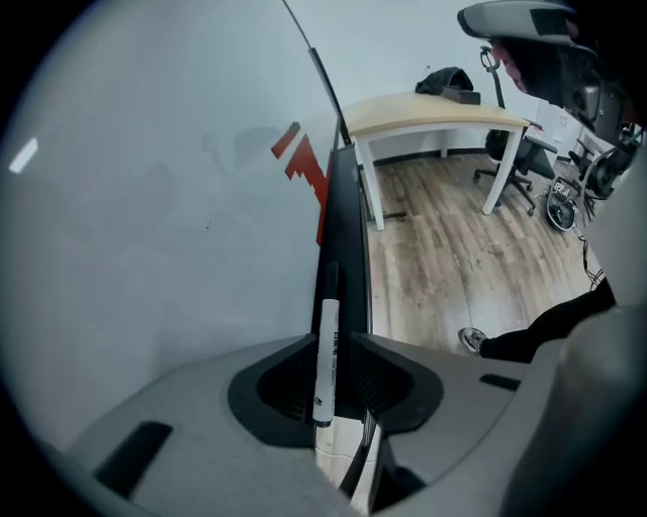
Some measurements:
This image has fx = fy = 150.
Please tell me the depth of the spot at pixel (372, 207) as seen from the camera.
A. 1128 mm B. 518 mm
A. 1128 mm

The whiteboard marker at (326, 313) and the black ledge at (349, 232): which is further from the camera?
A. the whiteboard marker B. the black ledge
B. the black ledge

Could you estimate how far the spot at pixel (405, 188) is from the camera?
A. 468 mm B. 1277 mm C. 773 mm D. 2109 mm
B. 1277 mm

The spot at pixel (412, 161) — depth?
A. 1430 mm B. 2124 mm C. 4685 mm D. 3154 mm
A. 1430 mm

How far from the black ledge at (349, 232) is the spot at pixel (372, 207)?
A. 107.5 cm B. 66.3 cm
A. 107.5 cm

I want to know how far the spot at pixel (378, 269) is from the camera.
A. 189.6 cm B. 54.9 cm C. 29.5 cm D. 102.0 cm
D. 102.0 cm

